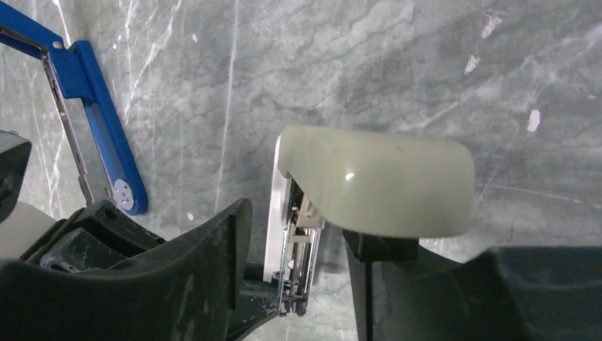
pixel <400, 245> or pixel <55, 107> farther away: pixel <55, 107>
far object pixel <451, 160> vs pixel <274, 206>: pixel <274, 206>
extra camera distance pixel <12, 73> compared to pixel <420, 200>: 0.296 m
